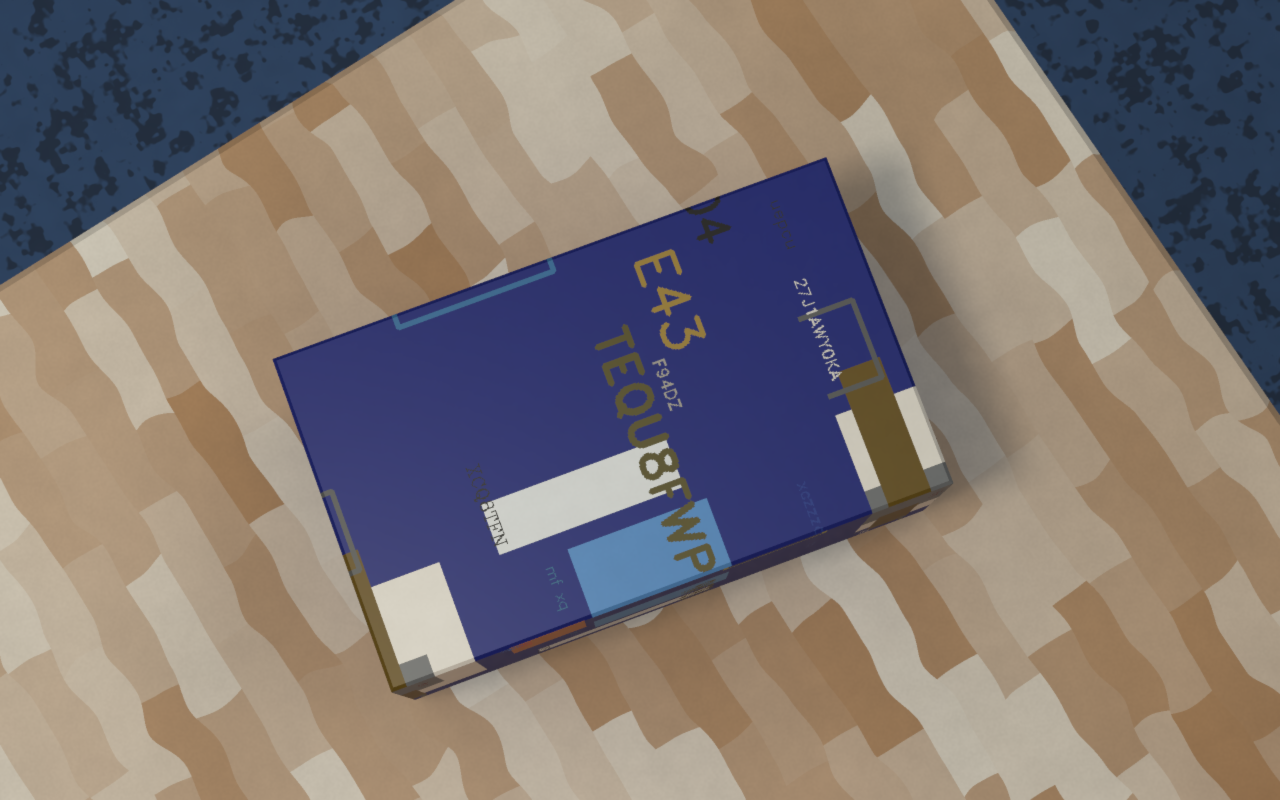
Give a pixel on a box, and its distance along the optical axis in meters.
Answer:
(612, 430), 0.568 meters

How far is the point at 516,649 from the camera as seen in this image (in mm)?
575

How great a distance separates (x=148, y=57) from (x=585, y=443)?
3.261ft

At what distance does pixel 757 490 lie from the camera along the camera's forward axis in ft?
1.859

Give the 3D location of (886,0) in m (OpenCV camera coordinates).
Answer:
(0.060, -0.097, 0.646)

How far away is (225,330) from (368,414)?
80 mm

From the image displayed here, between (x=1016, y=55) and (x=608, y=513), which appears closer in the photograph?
(x=608, y=513)

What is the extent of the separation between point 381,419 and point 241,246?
0.293 ft

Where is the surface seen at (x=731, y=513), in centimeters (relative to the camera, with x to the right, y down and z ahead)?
(1.9, 2.4, 56.6)

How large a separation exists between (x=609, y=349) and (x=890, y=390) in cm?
6.1

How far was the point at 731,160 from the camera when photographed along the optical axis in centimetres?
64.0

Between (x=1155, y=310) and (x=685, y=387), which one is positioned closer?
(x=685, y=387)

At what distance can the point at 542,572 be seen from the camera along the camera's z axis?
22.22 inches

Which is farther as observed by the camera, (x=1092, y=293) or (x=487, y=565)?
(x=1092, y=293)

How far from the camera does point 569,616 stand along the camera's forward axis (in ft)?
1.847

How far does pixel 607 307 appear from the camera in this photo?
0.572 meters

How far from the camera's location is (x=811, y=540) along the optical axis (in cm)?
58.1

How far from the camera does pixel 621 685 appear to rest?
62.3 cm
